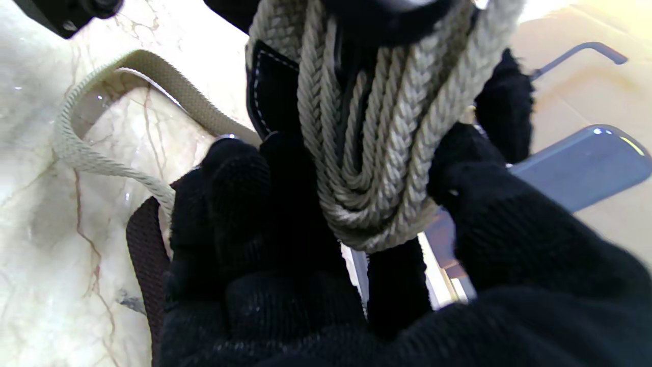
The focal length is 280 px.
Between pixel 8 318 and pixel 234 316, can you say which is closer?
pixel 234 316

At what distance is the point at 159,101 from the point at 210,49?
0.653 ft

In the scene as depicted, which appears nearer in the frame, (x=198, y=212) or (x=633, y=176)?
(x=198, y=212)

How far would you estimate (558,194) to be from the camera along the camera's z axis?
324 millimetres

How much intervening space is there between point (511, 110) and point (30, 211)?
250mm

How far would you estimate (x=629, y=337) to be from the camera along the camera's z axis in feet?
0.131

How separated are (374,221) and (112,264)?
0.186 m

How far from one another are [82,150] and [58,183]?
0.036 metres

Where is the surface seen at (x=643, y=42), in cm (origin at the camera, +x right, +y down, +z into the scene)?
(40.3, -17.9, 34.1)

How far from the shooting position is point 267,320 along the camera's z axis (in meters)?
0.071

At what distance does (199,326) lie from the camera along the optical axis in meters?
0.076

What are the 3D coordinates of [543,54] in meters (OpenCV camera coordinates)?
(0.326, -0.193, 0.411)

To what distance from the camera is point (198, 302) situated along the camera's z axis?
81 millimetres

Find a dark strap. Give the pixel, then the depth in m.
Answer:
[147, 254], 0.185 m

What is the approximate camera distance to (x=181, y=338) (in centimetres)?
7.5

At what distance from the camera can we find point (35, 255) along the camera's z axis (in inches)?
5.94

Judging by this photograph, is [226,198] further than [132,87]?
No

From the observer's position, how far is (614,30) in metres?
0.369
